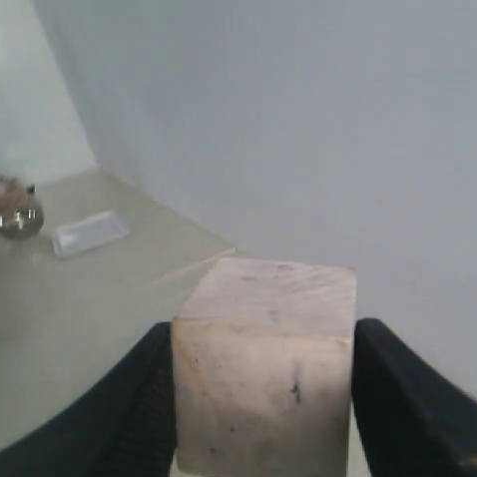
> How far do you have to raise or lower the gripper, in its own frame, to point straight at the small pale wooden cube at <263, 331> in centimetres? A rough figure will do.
Looks like 2 cm up.
